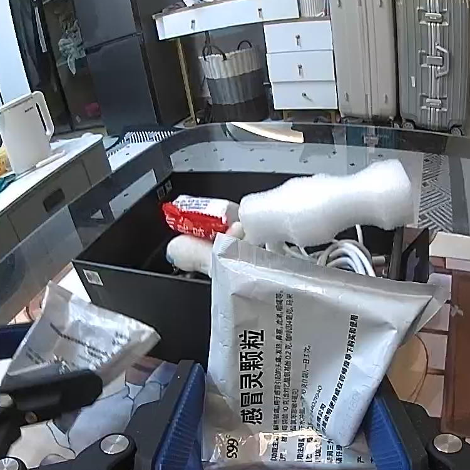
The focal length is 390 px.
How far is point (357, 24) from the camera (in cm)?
146.1
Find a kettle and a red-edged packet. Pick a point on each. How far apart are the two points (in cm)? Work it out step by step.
Kettle: at (23, 121), depth ≈ 87.5 cm
Red-edged packet: at (200, 217), depth ≈ 22.9 cm
Difference in the image plane ≈ 82.1 cm
Depth difference = 87.5 - 22.9 = 64.6 cm
Total distance = sqrt(difference in the image plane^2 + depth difference^2) = sqrt(82.1^2 + 64.6^2) = 104.5 cm
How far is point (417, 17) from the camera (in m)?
1.331
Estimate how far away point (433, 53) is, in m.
1.412
